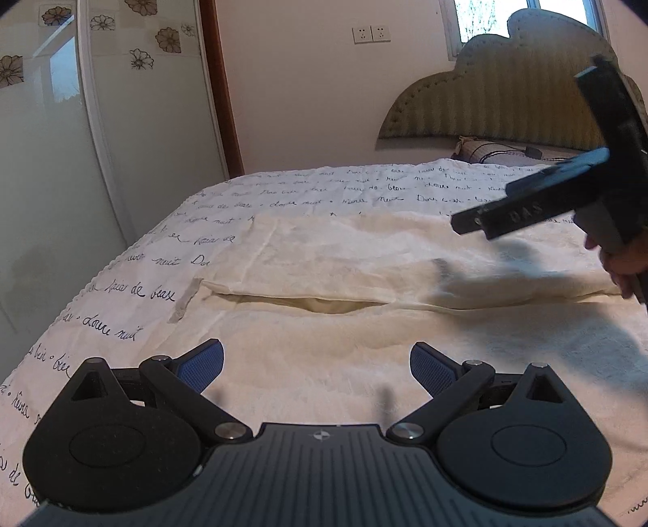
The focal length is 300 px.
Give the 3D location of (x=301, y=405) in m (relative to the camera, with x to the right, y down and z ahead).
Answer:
(-0.012, 0.089, 0.188)

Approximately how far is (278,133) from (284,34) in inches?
21.39

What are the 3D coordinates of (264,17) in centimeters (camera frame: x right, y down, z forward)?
(-27.3, -127.4, 108.2)

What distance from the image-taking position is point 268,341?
0.241m

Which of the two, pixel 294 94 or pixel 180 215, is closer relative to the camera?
pixel 180 215

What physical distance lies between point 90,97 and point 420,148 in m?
1.423

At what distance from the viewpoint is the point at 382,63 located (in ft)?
3.827

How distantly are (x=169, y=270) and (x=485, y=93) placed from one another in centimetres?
154.6

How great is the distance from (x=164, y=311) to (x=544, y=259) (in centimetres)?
42.7

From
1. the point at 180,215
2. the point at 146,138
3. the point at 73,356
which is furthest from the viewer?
the point at 146,138

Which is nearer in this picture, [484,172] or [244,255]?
[244,255]

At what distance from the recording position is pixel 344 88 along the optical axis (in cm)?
126.1

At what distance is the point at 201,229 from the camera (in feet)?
1.453

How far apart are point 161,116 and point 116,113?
25.9cm

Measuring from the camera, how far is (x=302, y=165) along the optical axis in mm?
1495

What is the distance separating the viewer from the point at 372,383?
198mm

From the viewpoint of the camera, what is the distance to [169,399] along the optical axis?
0.070m

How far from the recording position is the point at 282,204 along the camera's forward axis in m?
0.505

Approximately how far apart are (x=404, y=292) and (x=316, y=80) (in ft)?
4.496

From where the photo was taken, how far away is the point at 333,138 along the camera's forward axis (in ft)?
4.589

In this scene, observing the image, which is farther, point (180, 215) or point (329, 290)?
point (180, 215)

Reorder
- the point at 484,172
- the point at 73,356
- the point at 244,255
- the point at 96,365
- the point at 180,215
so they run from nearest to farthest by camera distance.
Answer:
the point at 96,365 < the point at 73,356 < the point at 244,255 < the point at 180,215 < the point at 484,172

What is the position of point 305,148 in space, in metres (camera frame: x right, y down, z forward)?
(-0.073, -0.630, 1.447)
